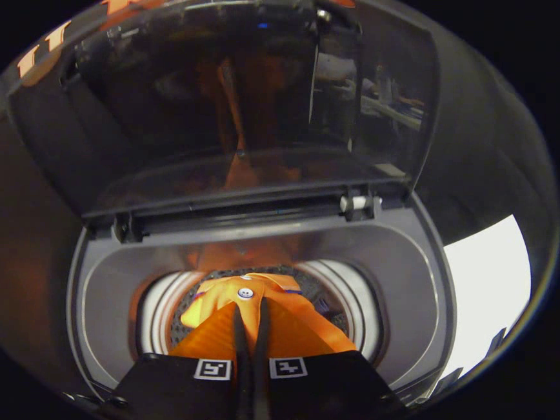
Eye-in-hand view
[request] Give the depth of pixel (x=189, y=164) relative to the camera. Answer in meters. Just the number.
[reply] 0.141
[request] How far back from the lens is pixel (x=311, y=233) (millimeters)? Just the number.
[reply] 174
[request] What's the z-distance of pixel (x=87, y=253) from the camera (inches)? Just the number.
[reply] 5.7
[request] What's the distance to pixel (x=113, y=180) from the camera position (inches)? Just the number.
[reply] 5.2
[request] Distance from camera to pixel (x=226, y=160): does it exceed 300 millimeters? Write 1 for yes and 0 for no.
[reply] 0
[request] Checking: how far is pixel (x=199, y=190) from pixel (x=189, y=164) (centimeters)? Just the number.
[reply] 2.8
